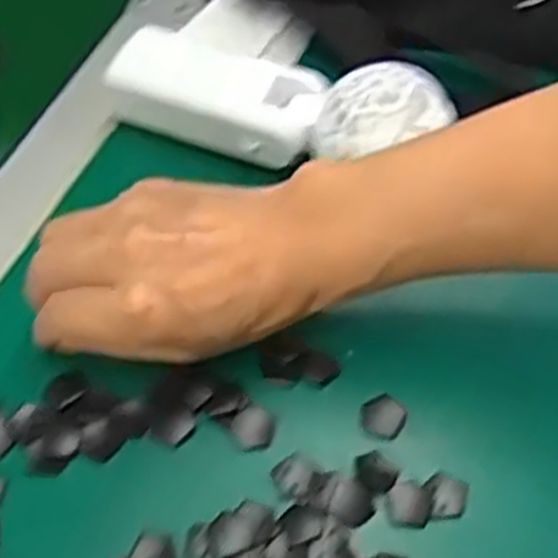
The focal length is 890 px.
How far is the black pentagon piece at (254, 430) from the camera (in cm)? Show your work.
Edge pixels: (228, 427), (275, 427)
Actual size ≈ 2.0 cm
Size in the image = 275 - 228 = 47 px
Distance = focal length · actual size / size in the image = 890 · 2.0 / 47 = 37.9 cm
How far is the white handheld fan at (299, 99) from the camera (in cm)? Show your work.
Edge pixels: (107, 68), (456, 117)
Actual size ≈ 16.9 cm
Size in the image = √((456 - 107)² + (117 - 68)²) = 352 px
Distance = focal length · actual size / size in the image = 890 · 16.9 / 352 = 42.7 cm
